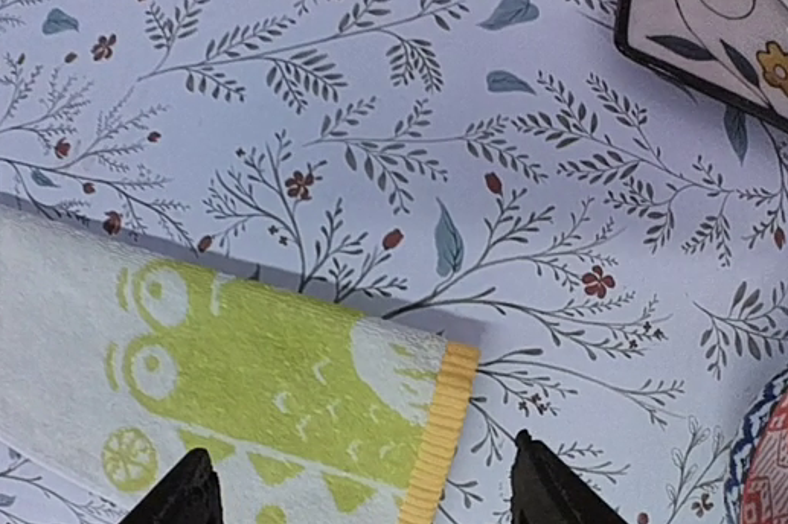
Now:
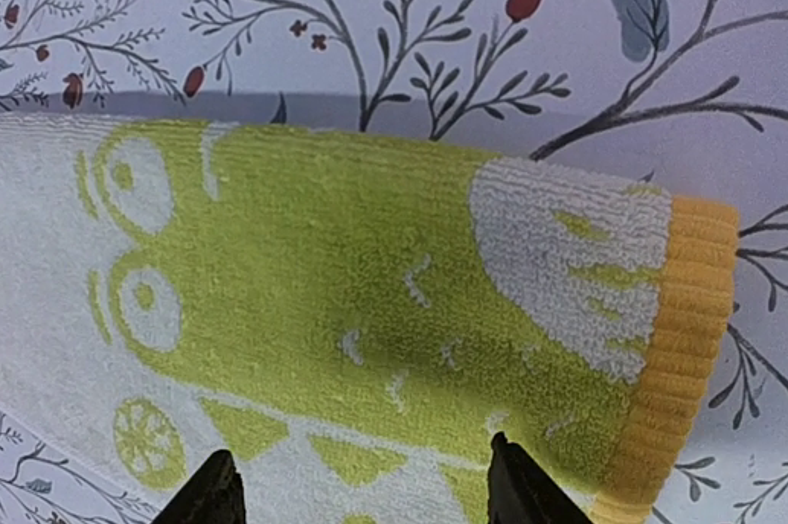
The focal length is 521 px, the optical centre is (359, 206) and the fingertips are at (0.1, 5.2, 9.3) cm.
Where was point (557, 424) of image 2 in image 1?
[386, 449]
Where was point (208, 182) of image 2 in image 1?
[213, 305]
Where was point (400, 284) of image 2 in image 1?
[311, 371]
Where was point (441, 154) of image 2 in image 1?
[340, 311]
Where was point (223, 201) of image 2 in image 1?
[220, 317]
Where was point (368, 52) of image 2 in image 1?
[309, 252]
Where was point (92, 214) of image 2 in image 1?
[123, 307]
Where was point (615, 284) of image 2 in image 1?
[415, 378]
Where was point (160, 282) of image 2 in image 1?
[165, 356]
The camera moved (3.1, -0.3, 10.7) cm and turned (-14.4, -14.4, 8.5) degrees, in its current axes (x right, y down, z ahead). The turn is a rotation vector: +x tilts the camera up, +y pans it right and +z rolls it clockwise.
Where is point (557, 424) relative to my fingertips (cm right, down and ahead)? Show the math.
Match in image 1: (386, 449)
Lens distortion: too large to triangulate
Estimated depth ≈ 9.6 cm
Right of the camera ≈ 4.1 cm
Down from the camera ≈ 4.5 cm
From the fingertips = (right, down, depth) − fingertips = (4.1, 4.5, 9.6) − (0.1, 5.2, 9.3) = (4.0, -0.7, 0.3) cm
Between the fingers? maybe
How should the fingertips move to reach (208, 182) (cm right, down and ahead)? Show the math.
Match in image 1: (213, 305)
Lens distortion: small
Corrected for the turn = (213, 305) rotated by (14.4, 14.4, -8.5) degrees = (355, 181)
Disparity in x = 355 − 208 = 147 px
Pixels from centre = 355 − 359 = -4 px
Depth = (focal length × move right − pixels from centre × move ahead) / disparity = (521 × 3.1 − (-4) × 10.7) / 147 = (1615.1 − (-42.8)) / 147 = 1657.9 / 147 = 11.3 cm
Right of the camera = (x − centre x) × depth / focal length = (208 − 359) × 11.3 / 521 = -3.3 cm
Down from the camera = (y − centre y) × depth / focal length = (182 − 206) × 11.3 / 521 = -0.5 cm
From the fingertips = (right, down, depth) − fingertips = (-3.3, -0.5, 11.3) − (0.1, 5.2, 9.3) = (-3.4, -5.7, 2.0) cm
Between the fingers? no
